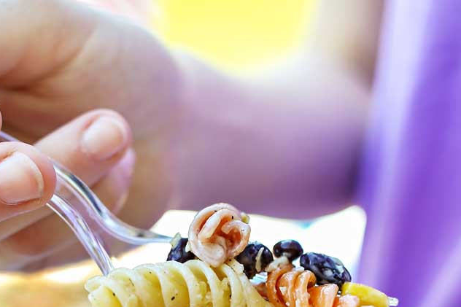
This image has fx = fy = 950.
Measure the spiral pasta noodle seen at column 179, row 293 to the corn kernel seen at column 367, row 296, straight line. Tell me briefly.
I get 38 mm.
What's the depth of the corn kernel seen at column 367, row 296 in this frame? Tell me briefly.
Somewhere near 191 mm.
